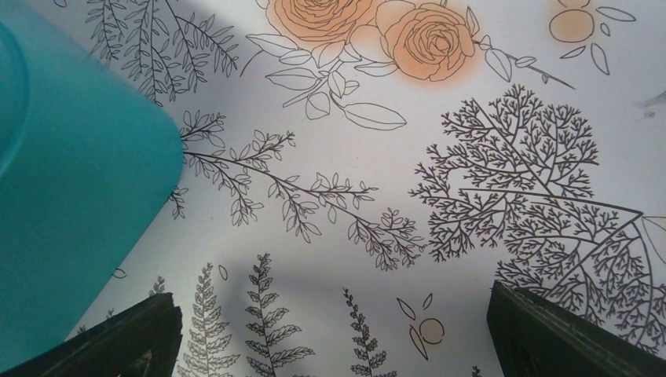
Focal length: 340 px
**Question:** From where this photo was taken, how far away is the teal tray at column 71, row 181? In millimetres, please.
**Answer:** Looks like 78 mm.

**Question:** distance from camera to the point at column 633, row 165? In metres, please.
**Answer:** Approximately 0.096 m.

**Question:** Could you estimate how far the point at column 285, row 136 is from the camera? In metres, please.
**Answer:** The depth is 0.112 m.

